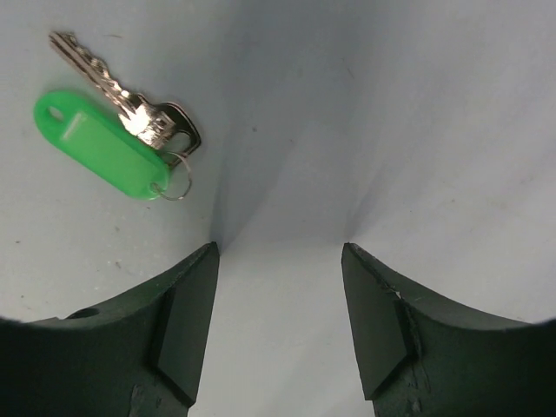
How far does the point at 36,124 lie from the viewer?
0.12 metres

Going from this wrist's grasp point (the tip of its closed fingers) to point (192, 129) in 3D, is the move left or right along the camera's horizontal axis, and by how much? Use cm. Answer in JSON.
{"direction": "left", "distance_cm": 3.1}

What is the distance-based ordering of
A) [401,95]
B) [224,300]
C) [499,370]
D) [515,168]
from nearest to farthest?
1. [499,370]
2. [401,95]
3. [515,168]
4. [224,300]

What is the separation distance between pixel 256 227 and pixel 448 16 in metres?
0.10

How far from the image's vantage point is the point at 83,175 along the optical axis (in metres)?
0.13

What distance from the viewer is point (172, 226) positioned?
0.14 metres

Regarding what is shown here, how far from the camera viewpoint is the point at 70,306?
0.17 metres

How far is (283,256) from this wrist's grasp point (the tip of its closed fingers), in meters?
0.01

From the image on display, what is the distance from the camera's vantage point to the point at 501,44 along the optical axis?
11.5 centimetres

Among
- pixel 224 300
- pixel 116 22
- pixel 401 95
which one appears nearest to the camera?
pixel 116 22

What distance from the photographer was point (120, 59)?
0.11 metres

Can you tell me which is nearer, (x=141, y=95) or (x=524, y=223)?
(x=141, y=95)

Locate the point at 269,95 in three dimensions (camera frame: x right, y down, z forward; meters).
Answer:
(-0.004, -0.040, 0.118)

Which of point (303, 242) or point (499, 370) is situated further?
point (303, 242)

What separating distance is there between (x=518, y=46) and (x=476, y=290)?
126mm

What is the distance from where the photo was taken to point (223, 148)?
0.13 m

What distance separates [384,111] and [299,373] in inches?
6.65

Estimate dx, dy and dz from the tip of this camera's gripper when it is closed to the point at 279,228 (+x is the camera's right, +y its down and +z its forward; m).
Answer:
(0.000, -0.009, 0.001)

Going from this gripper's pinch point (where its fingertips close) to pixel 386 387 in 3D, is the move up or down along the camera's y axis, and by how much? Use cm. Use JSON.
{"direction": "down", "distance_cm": 2.8}

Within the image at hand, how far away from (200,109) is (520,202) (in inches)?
5.79

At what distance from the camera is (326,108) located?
0.12 m

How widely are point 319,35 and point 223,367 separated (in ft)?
0.61

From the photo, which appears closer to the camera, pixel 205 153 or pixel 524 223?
pixel 205 153

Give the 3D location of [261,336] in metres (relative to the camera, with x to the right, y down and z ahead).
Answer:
(-0.012, 0.071, 0.191)

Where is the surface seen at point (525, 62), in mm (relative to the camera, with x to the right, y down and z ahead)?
(87, -53, 120)

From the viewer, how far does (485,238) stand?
16.5 centimetres

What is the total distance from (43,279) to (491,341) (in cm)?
17.6
